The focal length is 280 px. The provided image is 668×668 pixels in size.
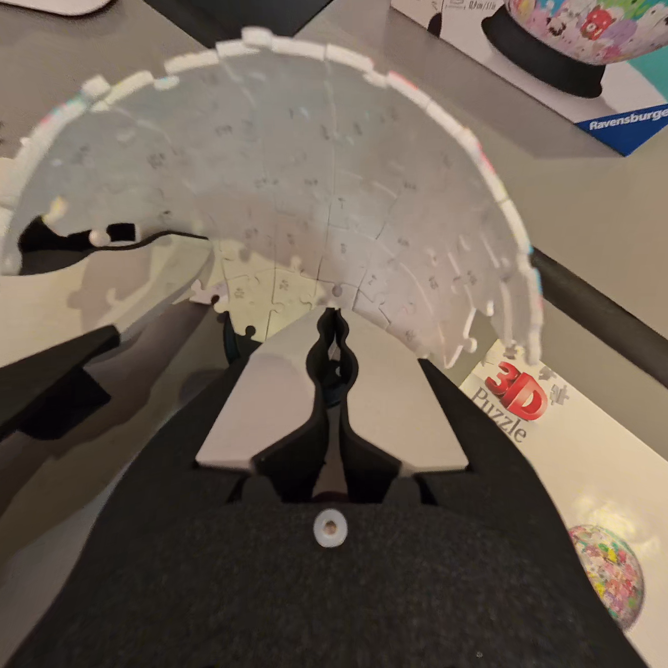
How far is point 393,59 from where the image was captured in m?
0.193

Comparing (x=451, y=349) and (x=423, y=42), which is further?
(x=423, y=42)

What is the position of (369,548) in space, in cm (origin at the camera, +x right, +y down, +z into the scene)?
(0.6, 3.6, 4.7)

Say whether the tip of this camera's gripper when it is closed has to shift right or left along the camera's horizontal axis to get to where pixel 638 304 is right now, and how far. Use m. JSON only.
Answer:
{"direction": "right", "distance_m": 0.175}

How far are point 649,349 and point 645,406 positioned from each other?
0.032 metres

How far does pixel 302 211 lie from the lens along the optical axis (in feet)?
0.376

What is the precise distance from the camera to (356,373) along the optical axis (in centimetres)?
8.9

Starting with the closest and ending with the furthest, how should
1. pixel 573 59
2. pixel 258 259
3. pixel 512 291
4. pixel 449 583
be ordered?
pixel 449 583 < pixel 512 291 < pixel 258 259 < pixel 573 59

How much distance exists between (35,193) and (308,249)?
0.088 meters

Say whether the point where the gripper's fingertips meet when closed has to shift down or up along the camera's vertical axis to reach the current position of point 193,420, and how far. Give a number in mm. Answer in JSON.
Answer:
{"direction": "down", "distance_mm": 33}

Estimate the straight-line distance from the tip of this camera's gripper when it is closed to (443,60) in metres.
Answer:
0.199

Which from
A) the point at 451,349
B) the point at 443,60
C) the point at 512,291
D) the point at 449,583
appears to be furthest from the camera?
the point at 443,60

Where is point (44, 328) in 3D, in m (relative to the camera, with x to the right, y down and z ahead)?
(-0.077, -0.002, 0.074)

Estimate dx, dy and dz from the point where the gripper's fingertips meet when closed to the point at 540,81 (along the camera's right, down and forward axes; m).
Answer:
(0.130, -0.148, 0.033)

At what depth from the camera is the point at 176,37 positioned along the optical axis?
19.7 centimetres

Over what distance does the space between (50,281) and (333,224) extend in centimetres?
9.3

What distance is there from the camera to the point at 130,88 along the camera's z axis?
6.1 centimetres

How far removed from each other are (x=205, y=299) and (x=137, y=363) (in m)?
0.052

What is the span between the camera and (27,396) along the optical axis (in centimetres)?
6.8

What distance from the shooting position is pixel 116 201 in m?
0.085

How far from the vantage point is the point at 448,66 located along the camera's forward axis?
191 millimetres

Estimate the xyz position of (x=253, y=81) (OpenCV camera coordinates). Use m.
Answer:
(-0.020, -0.061, 0.068)

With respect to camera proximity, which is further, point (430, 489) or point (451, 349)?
point (451, 349)

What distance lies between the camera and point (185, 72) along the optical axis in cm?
6.2

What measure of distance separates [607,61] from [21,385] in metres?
0.287

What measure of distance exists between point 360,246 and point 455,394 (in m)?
0.071

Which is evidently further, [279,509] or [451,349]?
[451,349]
